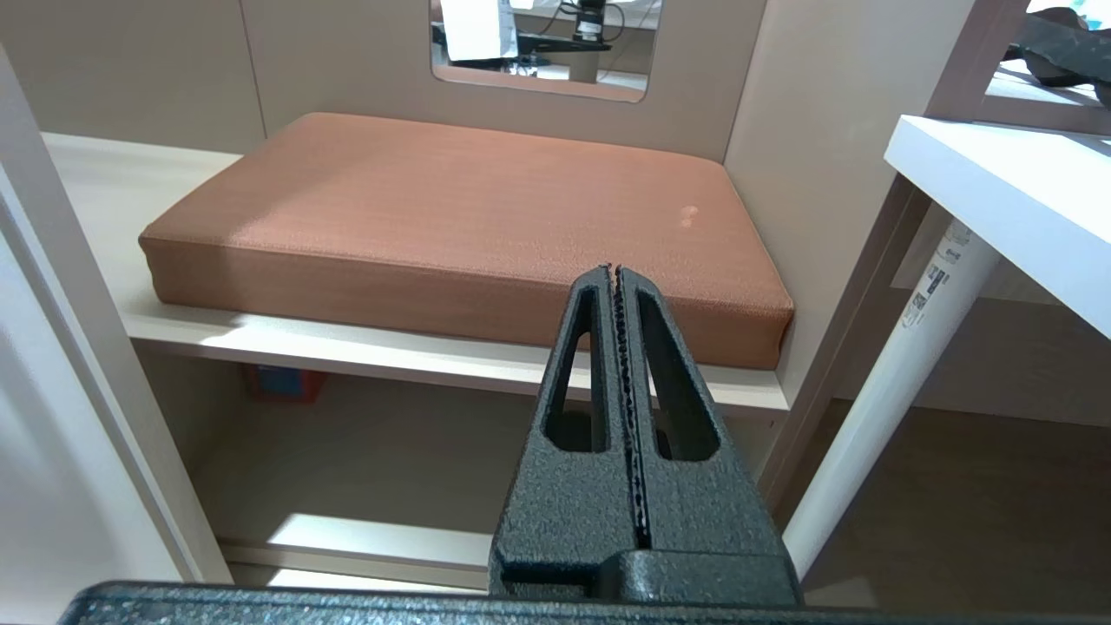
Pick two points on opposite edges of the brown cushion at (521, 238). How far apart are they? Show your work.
True span ≈ 64.7 cm
Endpoints: (182, 199), (773, 268)
Span in the image = √((773 − 182)² + (268 − 199)²) = 595 px
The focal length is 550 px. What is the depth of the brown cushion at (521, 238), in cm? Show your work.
Distance from the camera = focal length × true span ÷ span in the image = 550 × 64.7 ÷ 595 = 59.8 cm
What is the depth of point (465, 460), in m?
0.872
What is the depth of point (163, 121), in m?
0.886
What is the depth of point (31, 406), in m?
0.474
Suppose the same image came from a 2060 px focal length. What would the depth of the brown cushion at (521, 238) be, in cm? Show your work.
Distance from the camera = focal length × true span ÷ span in the image = 2060 × 64.7 ÷ 595 = 224.0 cm
